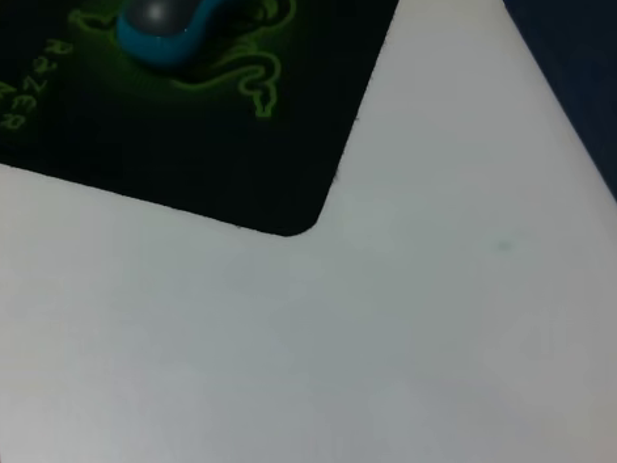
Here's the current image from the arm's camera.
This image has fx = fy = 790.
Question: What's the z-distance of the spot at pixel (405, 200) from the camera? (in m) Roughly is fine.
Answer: Approx. 0.42 m

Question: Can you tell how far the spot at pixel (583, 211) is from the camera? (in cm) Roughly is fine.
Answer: Approx. 41 cm

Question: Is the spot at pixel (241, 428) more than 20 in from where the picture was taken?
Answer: No

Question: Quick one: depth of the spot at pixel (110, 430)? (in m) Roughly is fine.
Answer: Approx. 0.36 m

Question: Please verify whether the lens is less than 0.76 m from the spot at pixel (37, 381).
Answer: Yes

